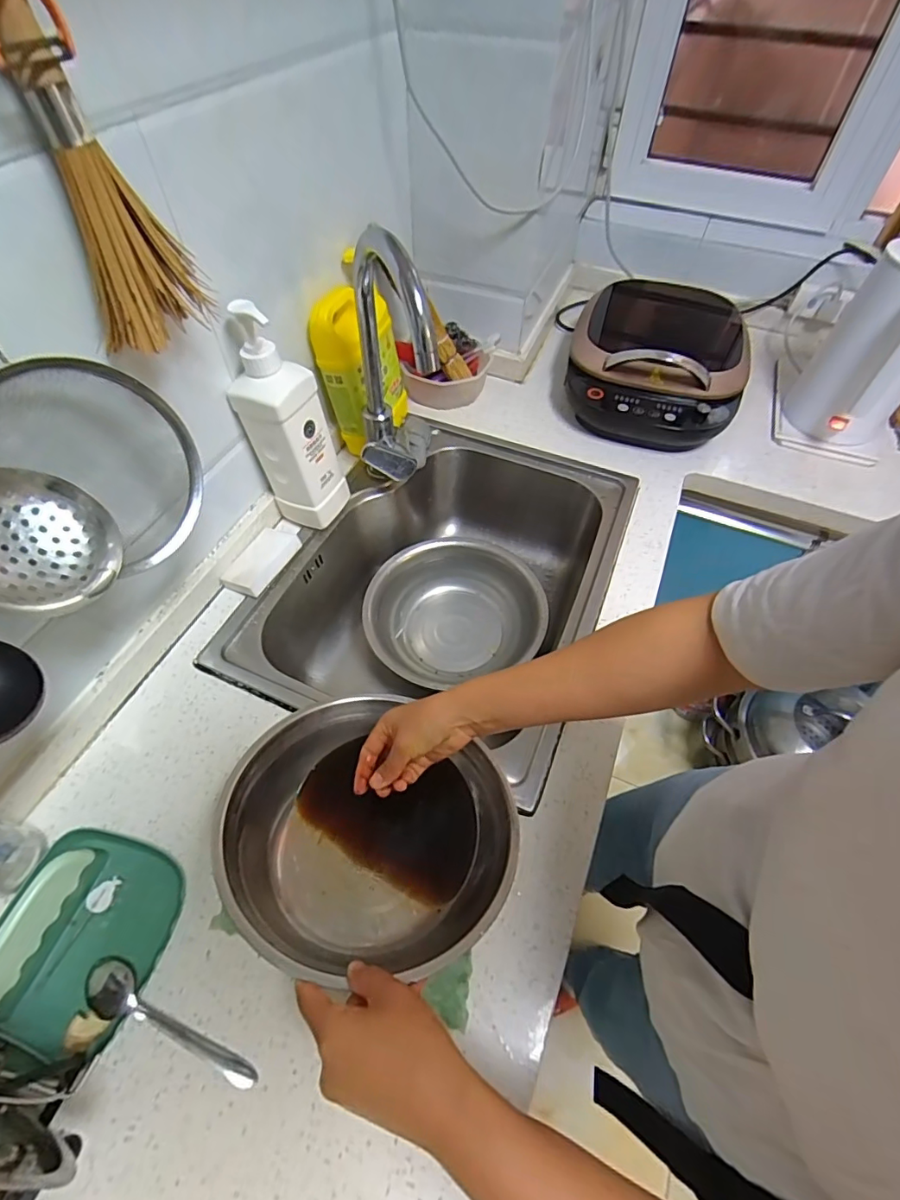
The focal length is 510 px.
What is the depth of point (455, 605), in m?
0.785
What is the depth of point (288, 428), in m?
0.602
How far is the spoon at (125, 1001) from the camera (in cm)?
42.3
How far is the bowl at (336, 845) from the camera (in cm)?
46.3
